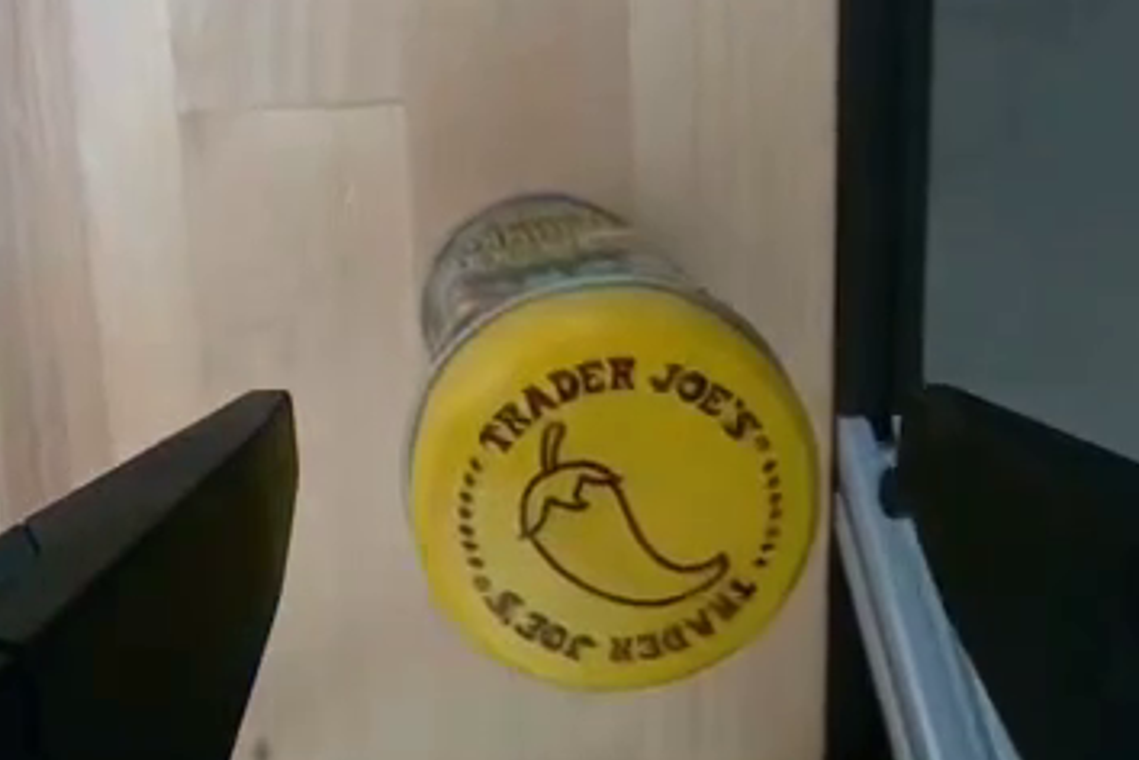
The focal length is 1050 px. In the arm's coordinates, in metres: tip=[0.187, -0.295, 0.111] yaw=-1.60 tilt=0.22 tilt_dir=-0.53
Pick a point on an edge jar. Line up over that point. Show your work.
Edge jar: pixel (609, 520)
Spot straight below the gripper: (574, 423)
Gap right in the image ~ 0.004 m
Gap up in the image ~ -0.012 m
Image right, in the arm's axes = (cos(yaw), sin(yaw)) = (cos(-1.60), sin(-1.60)) = (-0.029, -1.000)
Image up, in the arm's axes = (-sin(yaw), cos(yaw)) = (1.000, -0.029)
Move = gap right * image right + gap up * image up = 0.004 * (-0.029, -1.000) + (-0.012) * (1.000, -0.029) = (-0.012, -0.004) m
Goal = tip + move = (0.187, -0.295) + (-0.012, -0.004) = (0.175, -0.299) m
Distance to move = sqrt((-0.012)**2 + (-0.004)**2) = 0.013 m
Already lined up (within 0.02 m)? 0.013 < 0.02, so yes
